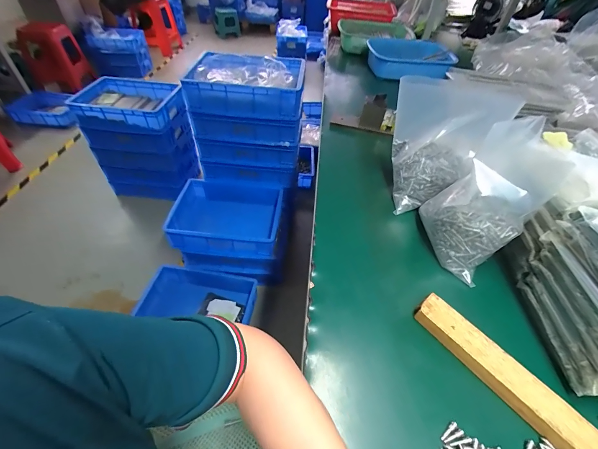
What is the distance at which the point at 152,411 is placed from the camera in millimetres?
217

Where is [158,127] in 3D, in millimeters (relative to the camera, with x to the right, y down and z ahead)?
(-602, -415, 1242)

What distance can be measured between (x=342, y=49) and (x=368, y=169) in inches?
27.25

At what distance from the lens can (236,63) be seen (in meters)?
1.060

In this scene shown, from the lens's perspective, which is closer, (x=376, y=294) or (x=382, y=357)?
(x=382, y=357)

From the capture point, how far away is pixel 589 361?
334 mm

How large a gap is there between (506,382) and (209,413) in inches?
14.50

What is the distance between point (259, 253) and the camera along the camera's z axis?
1.084 meters

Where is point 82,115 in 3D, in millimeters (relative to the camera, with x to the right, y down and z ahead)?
(-921, -464, 1231)

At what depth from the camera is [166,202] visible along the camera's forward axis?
60.26 inches

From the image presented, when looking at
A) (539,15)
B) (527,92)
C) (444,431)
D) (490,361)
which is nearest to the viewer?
(444,431)

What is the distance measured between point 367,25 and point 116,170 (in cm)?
132.1

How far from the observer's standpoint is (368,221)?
1.815 ft

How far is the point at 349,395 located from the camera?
1.092 ft

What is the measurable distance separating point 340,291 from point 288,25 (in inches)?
103.00

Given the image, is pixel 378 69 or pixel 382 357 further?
pixel 378 69

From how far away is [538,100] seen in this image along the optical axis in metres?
0.773

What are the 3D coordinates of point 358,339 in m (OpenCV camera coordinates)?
(0.076, 0.148, 0.373)

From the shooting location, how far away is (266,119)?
102.4 cm

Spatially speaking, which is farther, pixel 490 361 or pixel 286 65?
pixel 286 65

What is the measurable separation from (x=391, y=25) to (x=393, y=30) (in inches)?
1.18

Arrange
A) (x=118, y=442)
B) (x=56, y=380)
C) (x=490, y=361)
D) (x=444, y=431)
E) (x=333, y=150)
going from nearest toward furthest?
1. (x=56, y=380)
2. (x=118, y=442)
3. (x=444, y=431)
4. (x=490, y=361)
5. (x=333, y=150)

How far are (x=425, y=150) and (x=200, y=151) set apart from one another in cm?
88.6
